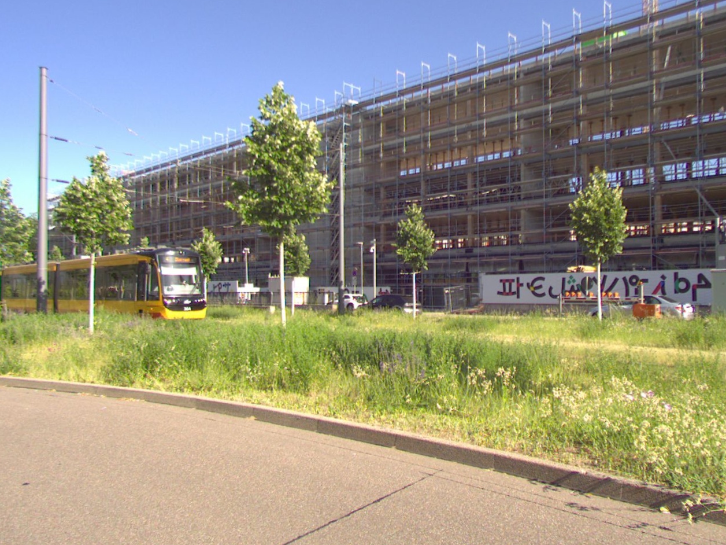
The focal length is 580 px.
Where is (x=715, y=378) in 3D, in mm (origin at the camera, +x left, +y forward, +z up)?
(-5017, 7859, -1455)

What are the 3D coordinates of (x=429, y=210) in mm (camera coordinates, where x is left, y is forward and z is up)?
(-6438, 54719, 5703)

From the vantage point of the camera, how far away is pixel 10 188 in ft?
85.8

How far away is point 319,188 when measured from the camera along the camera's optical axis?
37.6 ft

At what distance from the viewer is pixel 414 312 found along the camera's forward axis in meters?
29.2

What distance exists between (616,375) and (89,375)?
8.04 meters

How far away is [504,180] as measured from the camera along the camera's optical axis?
53.7 m

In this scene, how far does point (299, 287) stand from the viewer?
195ft

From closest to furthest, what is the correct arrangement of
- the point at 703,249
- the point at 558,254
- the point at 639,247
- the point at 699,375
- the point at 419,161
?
1. the point at 699,375
2. the point at 703,249
3. the point at 639,247
4. the point at 558,254
5. the point at 419,161

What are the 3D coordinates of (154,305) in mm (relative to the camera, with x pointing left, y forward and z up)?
(8982, 25674, -1400)

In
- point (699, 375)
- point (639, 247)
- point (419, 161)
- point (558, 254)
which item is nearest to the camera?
point (699, 375)

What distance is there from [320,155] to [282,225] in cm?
157

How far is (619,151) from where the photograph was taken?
138ft

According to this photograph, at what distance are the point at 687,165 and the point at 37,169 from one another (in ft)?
139

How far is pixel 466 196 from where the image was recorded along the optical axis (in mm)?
61022

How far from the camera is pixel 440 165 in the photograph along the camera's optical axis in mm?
53816

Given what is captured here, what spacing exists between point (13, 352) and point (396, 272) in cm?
5411

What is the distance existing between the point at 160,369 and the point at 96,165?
12163mm

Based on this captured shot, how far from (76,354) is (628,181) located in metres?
40.3

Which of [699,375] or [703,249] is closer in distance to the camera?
[699,375]

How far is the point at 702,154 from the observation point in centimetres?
4246

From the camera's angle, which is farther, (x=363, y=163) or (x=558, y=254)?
(x=363, y=163)

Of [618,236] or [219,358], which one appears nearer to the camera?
[219,358]
